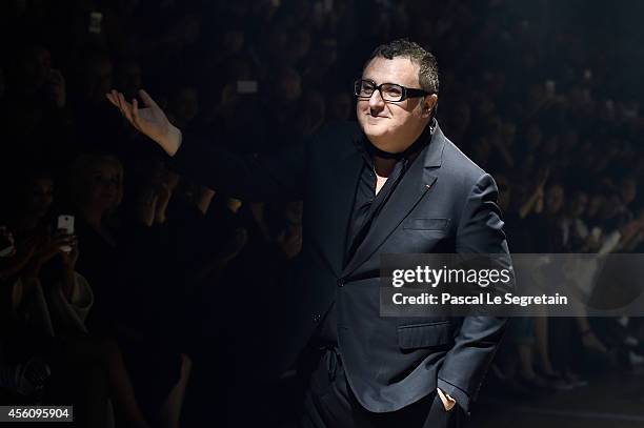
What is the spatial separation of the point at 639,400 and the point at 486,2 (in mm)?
2850

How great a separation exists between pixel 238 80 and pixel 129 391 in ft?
5.03

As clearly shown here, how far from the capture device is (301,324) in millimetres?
3074

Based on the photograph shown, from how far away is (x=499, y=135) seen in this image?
6.92 metres

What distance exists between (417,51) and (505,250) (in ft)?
1.96

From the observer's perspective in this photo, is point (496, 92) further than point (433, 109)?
Yes

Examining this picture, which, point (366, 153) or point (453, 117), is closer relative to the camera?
point (366, 153)

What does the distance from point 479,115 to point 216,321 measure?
8.98 feet

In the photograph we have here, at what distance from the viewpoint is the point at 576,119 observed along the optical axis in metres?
7.86

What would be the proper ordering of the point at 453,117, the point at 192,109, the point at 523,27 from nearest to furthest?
the point at 192,109 < the point at 453,117 < the point at 523,27

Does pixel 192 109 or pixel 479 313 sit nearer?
pixel 479 313

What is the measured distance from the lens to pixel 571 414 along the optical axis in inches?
249

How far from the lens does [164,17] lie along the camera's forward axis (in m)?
4.84

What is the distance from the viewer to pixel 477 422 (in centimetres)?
606

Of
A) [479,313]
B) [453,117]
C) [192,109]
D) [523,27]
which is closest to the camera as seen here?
[479,313]

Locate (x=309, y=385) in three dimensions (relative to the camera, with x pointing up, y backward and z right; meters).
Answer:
(-0.49, -3.09, -0.03)

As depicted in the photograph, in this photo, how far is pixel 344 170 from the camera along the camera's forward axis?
3.08 m

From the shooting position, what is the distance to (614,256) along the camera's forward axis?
24.7 feet

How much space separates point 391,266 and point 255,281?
214 cm

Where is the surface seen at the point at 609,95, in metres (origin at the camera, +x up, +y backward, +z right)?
(0.88, -8.05, 2.14)

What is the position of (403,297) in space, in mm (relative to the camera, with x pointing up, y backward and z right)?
(-228, -2977, 224)

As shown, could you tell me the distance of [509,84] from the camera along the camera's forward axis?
24.0 feet

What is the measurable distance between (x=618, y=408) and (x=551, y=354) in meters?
0.80
